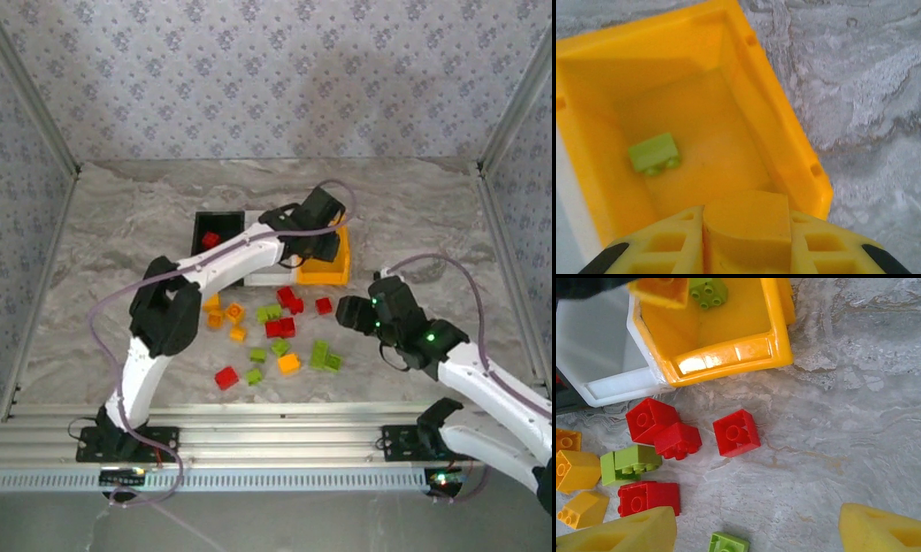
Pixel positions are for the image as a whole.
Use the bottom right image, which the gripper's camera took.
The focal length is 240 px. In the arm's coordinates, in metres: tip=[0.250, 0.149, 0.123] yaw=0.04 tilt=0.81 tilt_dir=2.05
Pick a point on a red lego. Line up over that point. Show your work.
Red lego: pixel (736, 432)
Going straight down, the gripper lands at: (815, 503)
Offset right in the image: about -0.060 m
Offset up in the image: about 0.060 m
Image right, in the arm's axes = (cos(yaw), sin(yaw)) = (cos(0.04), sin(0.04)) = (0.999, 0.040)
Image up, in the arm's axes = (-sin(yaw), cos(yaw)) = (-0.040, 0.999)
Move = offset right * image right + offset up * image up = -0.060 * (0.999, 0.040) + 0.060 * (-0.040, 0.999) = (-0.062, 0.058) m
New position = tip + move = (0.250, 0.149) + (-0.062, 0.058) = (0.188, 0.207) m
Length of the move = sqrt((-0.062)^2 + 0.058^2) = 0.085 m
Already lined up (within 0.02 m)? 0.085 >= 0.02, so no
